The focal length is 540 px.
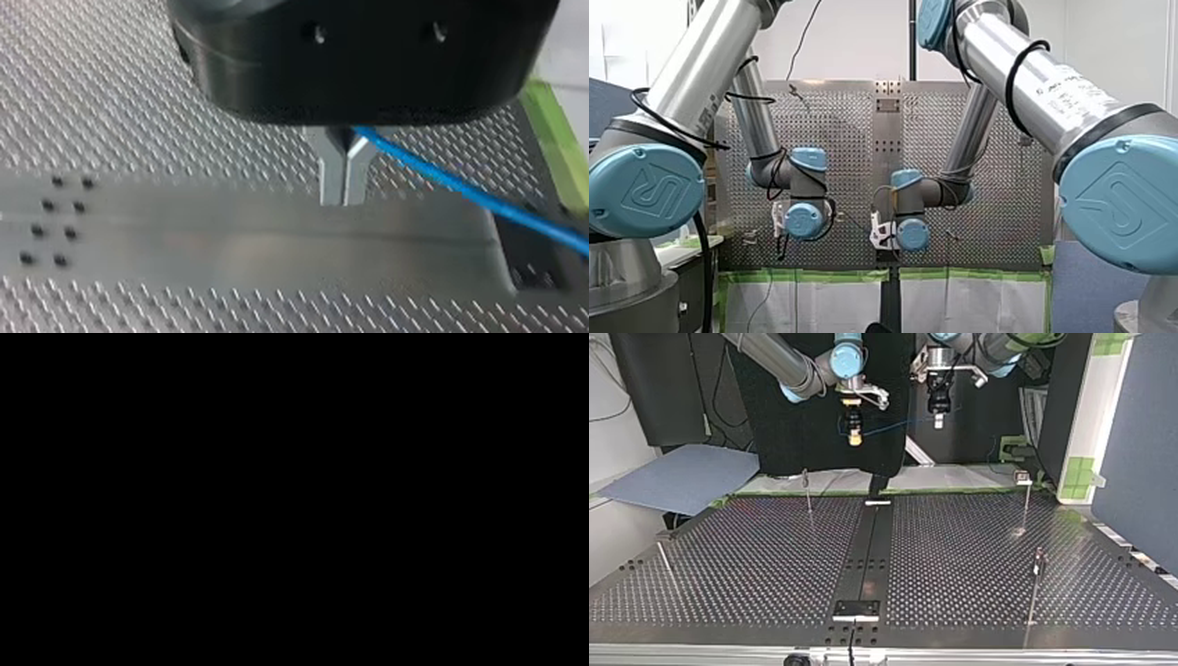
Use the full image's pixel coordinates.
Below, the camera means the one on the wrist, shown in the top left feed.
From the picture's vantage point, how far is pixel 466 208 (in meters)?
0.572

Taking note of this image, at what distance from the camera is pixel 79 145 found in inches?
23.39

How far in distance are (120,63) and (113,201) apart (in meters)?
0.222

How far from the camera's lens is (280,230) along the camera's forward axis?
538 millimetres

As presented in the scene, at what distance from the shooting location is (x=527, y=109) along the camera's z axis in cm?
68.7

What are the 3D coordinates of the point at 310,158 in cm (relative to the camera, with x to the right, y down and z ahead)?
(1.8, -0.9, 60.6)

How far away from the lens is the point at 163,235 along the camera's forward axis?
524 millimetres

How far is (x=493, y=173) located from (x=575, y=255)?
0.396ft

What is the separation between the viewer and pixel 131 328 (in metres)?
0.460

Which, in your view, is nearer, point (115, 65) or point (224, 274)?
point (224, 274)

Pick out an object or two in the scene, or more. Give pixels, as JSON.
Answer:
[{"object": "cable", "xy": [493, 207]}]

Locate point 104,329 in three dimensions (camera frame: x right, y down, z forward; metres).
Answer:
(-0.158, 0.136, 0.457)

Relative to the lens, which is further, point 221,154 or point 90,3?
point 90,3

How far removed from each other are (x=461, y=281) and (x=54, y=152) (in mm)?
436

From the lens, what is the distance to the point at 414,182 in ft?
1.945

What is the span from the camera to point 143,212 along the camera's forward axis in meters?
0.541

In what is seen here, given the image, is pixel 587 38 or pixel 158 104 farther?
pixel 587 38

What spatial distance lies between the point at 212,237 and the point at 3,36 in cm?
42.0
